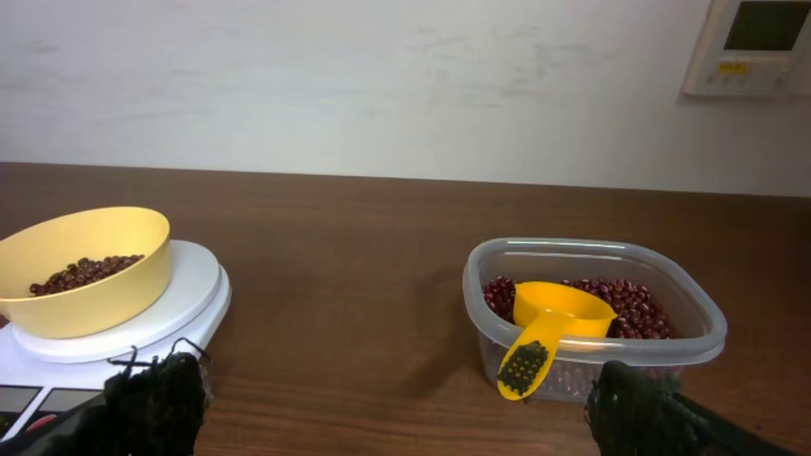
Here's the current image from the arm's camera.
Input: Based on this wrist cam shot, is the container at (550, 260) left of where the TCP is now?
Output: no
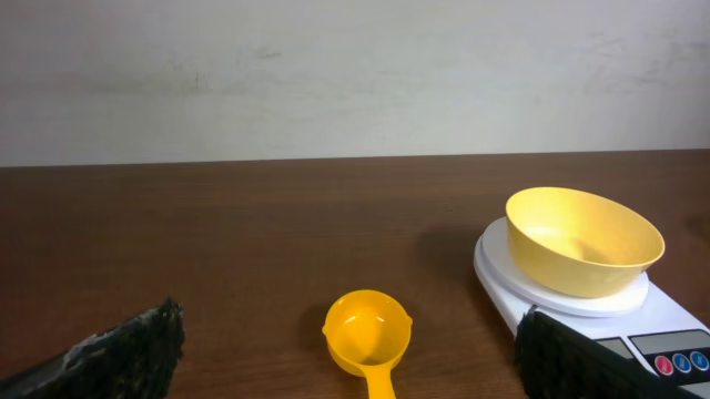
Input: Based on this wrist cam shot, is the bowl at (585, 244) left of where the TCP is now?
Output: no
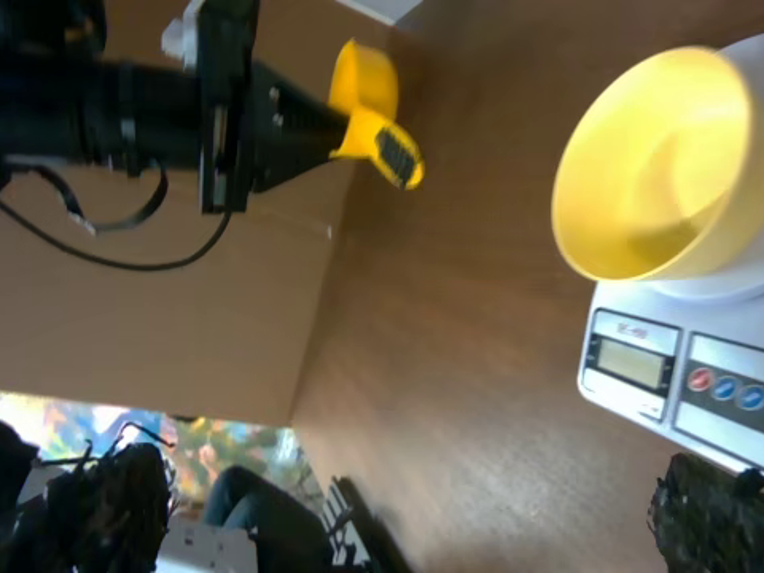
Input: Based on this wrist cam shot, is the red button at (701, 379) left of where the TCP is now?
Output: no
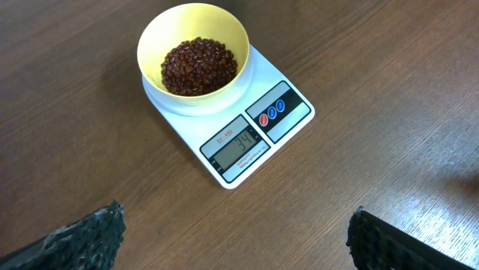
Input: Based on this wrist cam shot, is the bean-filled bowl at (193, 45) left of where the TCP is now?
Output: yes
